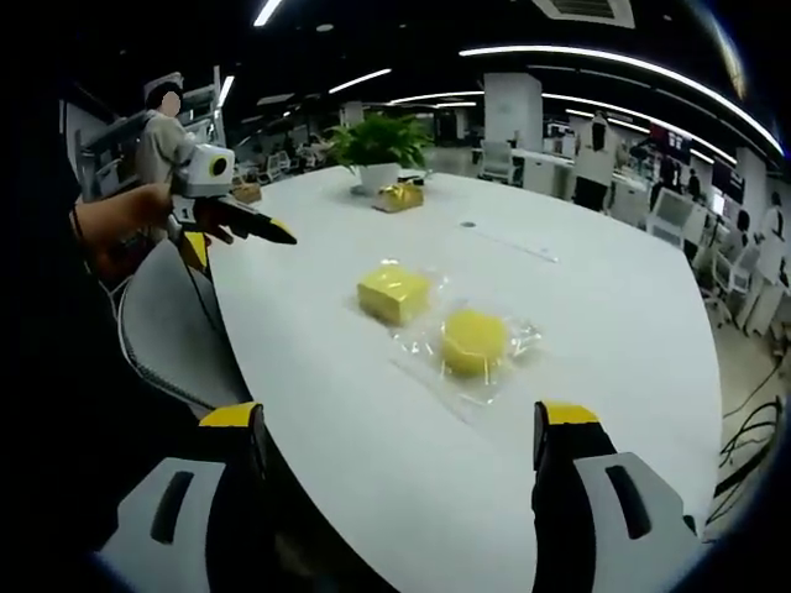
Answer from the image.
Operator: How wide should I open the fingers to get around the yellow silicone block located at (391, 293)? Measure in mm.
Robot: about 95 mm
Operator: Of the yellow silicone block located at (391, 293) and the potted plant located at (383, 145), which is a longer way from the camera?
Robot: the potted plant
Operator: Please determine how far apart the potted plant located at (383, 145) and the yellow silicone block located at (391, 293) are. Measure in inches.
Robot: about 26.0 in
